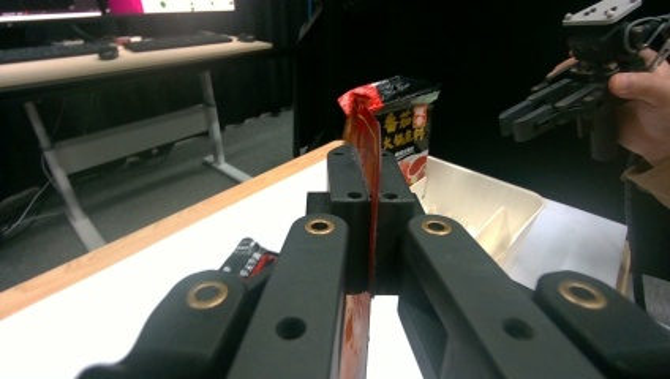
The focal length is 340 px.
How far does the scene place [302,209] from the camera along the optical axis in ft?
1.848

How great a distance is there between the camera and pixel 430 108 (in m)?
0.483

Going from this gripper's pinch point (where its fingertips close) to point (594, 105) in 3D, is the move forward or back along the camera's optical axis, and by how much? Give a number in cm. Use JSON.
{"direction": "forward", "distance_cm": 21.7}

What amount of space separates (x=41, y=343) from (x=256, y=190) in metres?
0.359

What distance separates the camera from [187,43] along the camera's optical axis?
4.695 feet

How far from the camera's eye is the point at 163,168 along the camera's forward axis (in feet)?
6.957

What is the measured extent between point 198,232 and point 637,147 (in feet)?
1.833

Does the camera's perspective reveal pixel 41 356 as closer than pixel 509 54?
Yes

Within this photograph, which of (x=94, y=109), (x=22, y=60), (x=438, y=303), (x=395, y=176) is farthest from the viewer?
(x=94, y=109)

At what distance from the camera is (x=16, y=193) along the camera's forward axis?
1720 mm

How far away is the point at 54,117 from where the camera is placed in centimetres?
166.5

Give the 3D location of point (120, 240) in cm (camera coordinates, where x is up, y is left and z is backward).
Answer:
(-7.7, 32.3, -51.4)

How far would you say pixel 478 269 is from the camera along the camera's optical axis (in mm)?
63

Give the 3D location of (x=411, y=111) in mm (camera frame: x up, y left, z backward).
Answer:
(111, -108, -482)

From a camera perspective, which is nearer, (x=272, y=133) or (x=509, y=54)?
(x=509, y=54)

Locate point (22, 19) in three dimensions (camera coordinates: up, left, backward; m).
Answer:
(0.690, 1.263, -1.384)

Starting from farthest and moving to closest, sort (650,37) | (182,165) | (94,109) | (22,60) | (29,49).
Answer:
1. (182,165)
2. (94,109)
3. (29,49)
4. (22,60)
5. (650,37)

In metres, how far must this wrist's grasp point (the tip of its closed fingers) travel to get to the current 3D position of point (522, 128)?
0.302

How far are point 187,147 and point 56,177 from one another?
969 mm

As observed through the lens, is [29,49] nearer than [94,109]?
Yes

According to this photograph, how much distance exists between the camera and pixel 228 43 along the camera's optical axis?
5.009 ft

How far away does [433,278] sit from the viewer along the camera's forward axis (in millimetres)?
65

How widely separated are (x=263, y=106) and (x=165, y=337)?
287.7 cm

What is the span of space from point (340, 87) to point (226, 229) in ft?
4.119

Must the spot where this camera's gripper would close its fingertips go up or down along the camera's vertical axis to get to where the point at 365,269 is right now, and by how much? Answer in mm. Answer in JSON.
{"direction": "down", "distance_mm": 26}

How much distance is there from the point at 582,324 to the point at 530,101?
0.378m

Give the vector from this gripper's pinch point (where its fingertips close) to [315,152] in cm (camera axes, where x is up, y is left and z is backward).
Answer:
(8.2, 5.0, -68.9)
